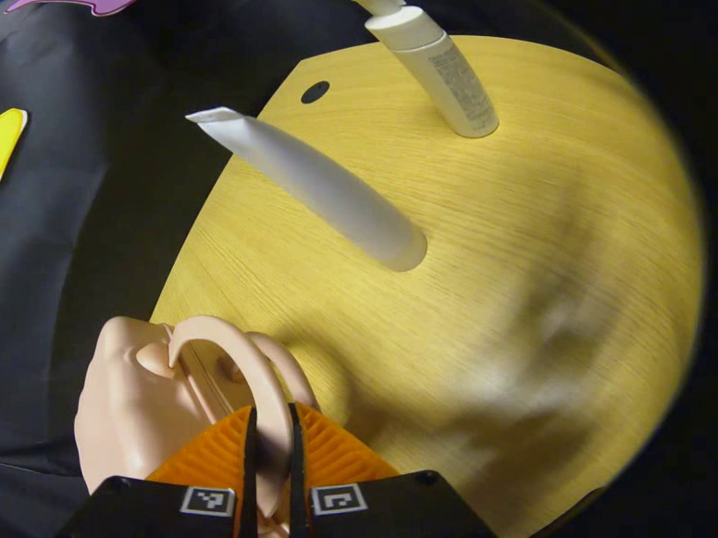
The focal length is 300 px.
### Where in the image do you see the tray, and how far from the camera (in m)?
I can't find the tray in this picture.

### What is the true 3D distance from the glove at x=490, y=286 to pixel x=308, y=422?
I can't answer that: there isn't a glove in the photo.

